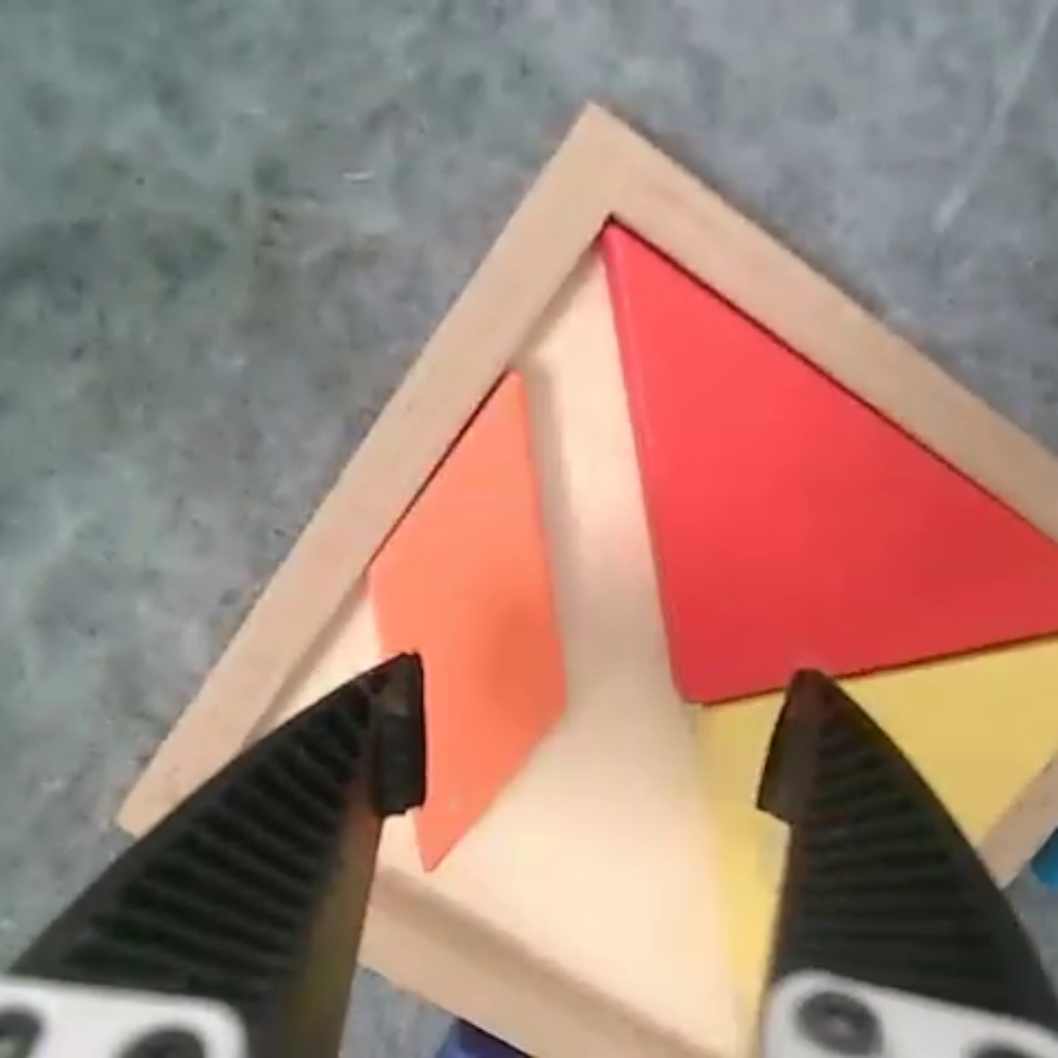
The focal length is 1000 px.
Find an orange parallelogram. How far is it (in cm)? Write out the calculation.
Position in the image: (474, 607)
Endpoints: (377, 634), (553, 610)
Span in the image = sqrt((553 - 377)^2 + (634 - 610)^2) = 178 px
True span ≈ 2.6 cm
Distance = focal length * true span / span in the image = 1000 * 2.6 / 178 = 14.6 cm
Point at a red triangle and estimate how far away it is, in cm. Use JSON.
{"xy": [803, 508], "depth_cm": 14.2}
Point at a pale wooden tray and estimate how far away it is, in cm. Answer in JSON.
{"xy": [422, 422], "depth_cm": 13.9}
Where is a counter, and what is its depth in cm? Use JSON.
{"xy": [34, 331], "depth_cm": 14.4}
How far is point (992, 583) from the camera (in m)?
0.14
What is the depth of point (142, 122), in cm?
13.8
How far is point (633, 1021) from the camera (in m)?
0.17
